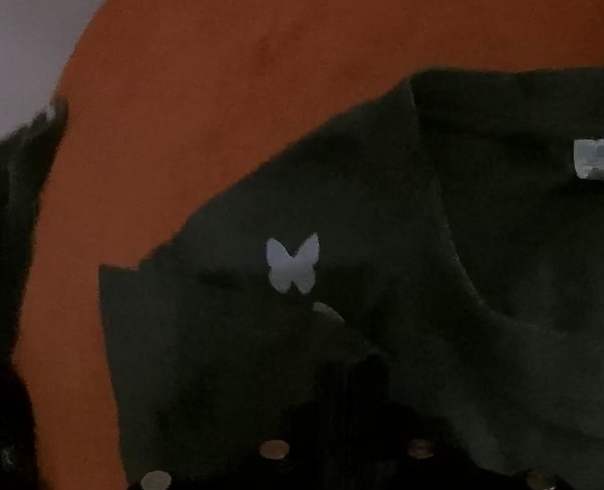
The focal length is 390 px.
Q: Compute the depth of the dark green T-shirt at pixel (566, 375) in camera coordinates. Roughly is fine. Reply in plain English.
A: Maybe 103 mm.
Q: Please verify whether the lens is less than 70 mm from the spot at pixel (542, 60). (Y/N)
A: N
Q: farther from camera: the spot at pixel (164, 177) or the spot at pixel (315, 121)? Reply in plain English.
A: My answer is the spot at pixel (164, 177).
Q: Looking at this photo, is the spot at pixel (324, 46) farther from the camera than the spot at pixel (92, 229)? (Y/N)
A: N
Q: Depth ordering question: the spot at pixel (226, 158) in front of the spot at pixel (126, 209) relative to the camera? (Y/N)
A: Y
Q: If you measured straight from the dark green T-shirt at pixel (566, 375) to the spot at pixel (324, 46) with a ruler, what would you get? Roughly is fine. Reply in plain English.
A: My estimate is 213 mm.
